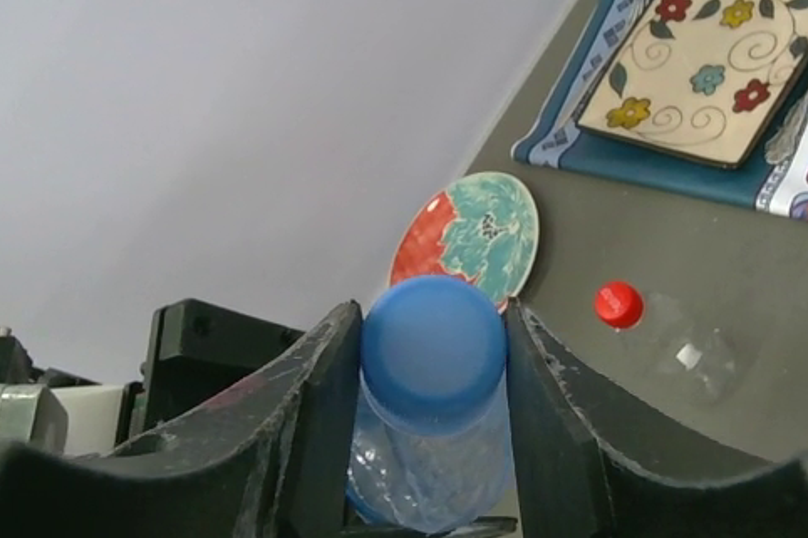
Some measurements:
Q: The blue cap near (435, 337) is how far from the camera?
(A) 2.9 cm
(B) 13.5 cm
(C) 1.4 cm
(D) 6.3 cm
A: (B)
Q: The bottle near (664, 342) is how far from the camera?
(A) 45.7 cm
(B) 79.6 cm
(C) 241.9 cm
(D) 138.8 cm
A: (A)
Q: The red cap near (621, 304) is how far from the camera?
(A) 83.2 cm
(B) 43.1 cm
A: (B)
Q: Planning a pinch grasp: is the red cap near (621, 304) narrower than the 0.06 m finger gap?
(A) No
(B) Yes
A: (B)
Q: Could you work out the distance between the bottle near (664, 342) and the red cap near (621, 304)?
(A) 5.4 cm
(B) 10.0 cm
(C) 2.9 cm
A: (A)
